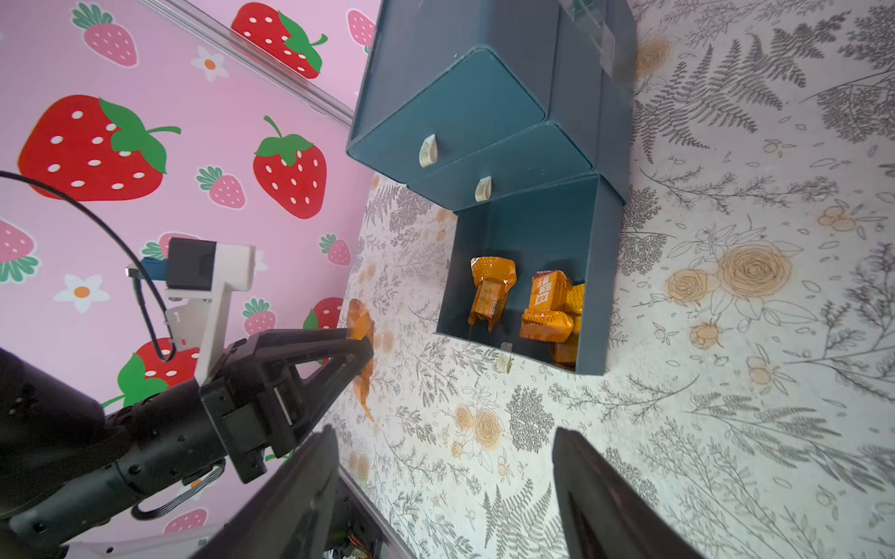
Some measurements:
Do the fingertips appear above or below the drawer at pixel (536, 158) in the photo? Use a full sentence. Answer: In the photo, the fingertips are below the drawer at pixel (536, 158).
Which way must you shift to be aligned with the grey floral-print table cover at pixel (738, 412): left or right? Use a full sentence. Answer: To grasp the grey floral-print table cover, the jaws have to slide right.
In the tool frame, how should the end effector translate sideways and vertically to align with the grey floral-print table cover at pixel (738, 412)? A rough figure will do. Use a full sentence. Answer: The gripper should go 0.21 meters to the right and 0.10 meters down.
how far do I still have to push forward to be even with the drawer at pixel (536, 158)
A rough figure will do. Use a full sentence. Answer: The gripper's remaining advance to be level with the drawer at pixel (536, 158) is 0.22 meters.
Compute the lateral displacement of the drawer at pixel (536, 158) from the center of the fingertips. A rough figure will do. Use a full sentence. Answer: The side-to-side move that centers the gripper on the drawer at pixel (536, 158) is 0.08 meters to the right.
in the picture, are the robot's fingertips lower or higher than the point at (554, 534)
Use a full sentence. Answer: The robot's fingertips are higher in the picture.
